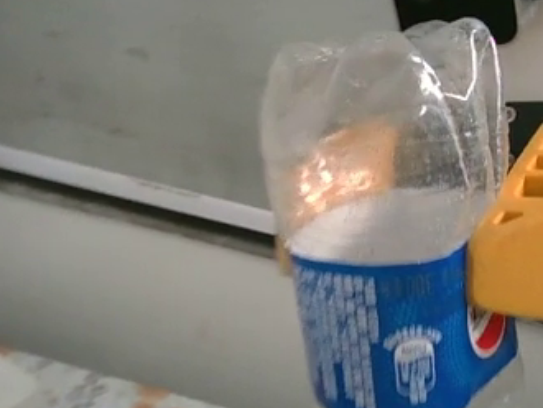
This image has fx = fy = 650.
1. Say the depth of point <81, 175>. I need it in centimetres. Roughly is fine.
85
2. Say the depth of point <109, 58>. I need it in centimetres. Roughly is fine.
80
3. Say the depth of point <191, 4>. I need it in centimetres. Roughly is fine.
76
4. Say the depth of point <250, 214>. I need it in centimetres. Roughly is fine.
81
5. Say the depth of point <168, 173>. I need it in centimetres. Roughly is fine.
83
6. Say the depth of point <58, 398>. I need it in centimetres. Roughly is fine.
73
